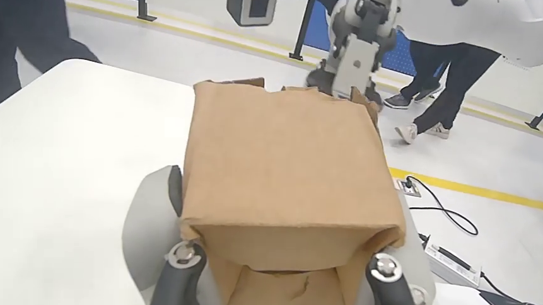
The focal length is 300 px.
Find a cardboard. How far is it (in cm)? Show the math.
Location: (290, 200)
Opposite edges: (184, 200), (403, 214)
Apparent size = √((403 - 184)² + (214 - 200)²) = 219 px
Physical size ≈ 7.0 cm
Distance from the camera = focal length × physical size / apparent size = 300 × 7.0 / 219 = 9.6 cm
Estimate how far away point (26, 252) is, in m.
0.257
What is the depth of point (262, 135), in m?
0.114
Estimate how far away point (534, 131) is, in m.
3.279
